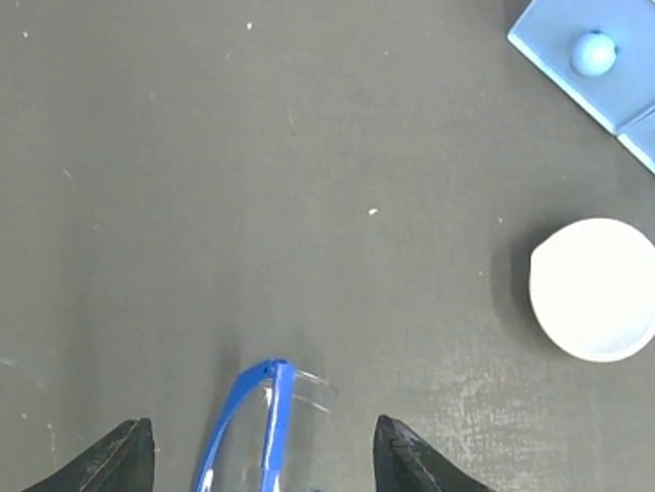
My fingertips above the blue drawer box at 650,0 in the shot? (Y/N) N
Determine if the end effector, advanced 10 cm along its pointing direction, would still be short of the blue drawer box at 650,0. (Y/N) Y
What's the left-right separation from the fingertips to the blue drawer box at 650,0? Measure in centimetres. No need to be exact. 15 to the right
